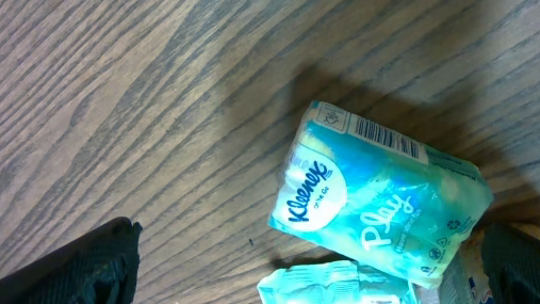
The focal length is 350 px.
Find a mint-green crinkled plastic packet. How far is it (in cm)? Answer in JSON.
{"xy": [381, 198], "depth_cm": 12.7}
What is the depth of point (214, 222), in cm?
18.2
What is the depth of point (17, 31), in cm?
15.6
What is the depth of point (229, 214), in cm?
17.8
